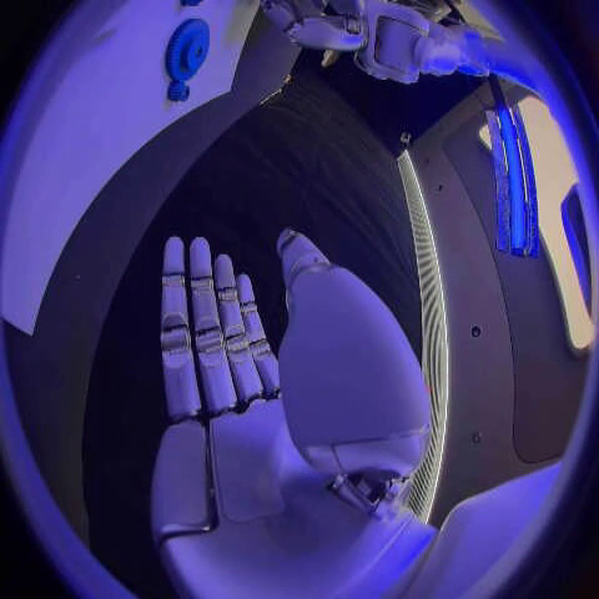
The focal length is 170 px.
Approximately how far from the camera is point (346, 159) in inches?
46.38

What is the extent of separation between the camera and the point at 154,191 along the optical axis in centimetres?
18.2

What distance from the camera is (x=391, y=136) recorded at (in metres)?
1.743

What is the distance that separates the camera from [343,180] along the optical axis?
42.55 inches

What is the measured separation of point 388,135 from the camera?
1740 mm

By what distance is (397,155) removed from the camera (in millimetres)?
1916

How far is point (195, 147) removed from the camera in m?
0.233
